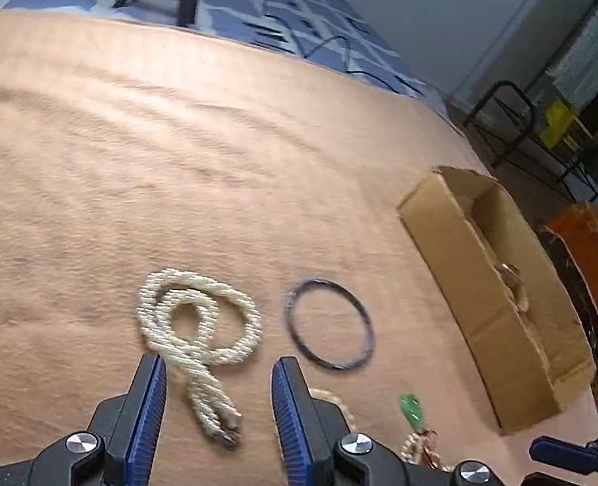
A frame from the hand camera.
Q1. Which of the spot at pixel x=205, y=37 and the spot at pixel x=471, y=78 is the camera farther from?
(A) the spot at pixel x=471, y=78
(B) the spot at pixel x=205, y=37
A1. A

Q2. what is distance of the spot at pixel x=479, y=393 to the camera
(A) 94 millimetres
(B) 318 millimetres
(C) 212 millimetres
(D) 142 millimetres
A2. B

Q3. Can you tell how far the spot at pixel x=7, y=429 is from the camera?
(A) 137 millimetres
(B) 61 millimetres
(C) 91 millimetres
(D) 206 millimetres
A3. A

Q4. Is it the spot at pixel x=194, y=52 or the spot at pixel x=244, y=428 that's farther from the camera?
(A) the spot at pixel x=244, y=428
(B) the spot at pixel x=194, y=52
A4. B

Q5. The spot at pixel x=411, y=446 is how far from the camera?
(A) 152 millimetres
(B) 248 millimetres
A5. B

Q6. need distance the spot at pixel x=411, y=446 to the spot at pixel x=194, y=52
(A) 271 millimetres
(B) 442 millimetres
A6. B

